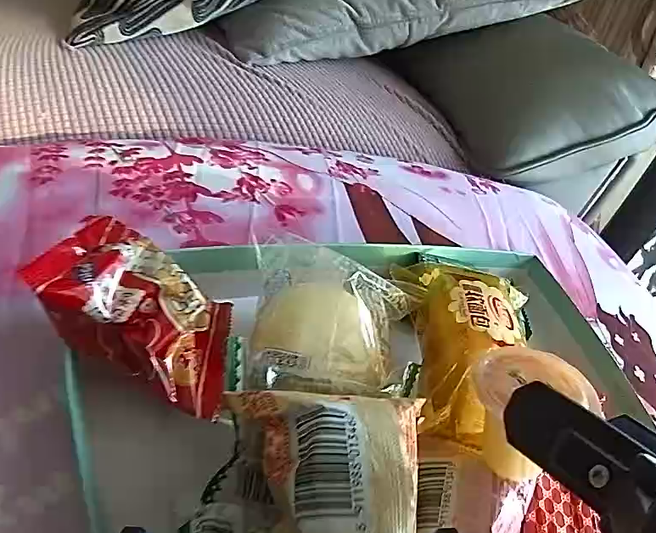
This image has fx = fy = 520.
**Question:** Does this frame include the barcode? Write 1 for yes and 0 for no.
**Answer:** 1

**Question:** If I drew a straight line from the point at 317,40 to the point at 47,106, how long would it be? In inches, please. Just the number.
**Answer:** 10.2

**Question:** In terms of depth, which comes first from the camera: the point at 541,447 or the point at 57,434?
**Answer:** point at 541,447

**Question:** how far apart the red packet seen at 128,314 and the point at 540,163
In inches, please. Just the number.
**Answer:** 18.4

